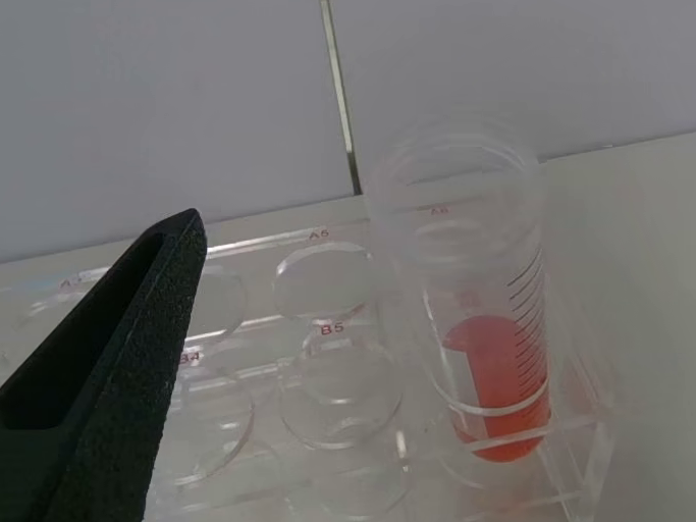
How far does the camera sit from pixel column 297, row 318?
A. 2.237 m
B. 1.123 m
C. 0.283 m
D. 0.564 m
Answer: C. 0.283 m
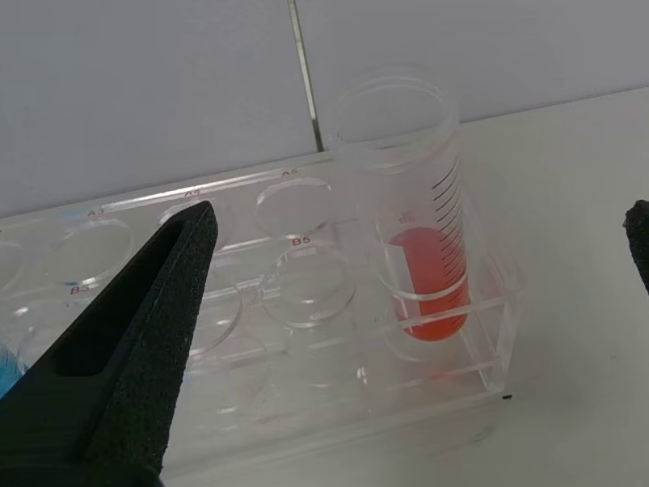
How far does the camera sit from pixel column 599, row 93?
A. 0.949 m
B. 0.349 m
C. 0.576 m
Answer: B. 0.349 m
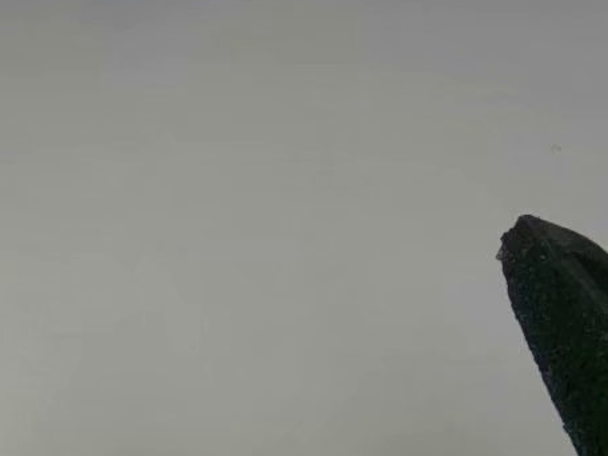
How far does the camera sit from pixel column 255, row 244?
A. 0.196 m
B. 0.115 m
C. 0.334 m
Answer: C. 0.334 m
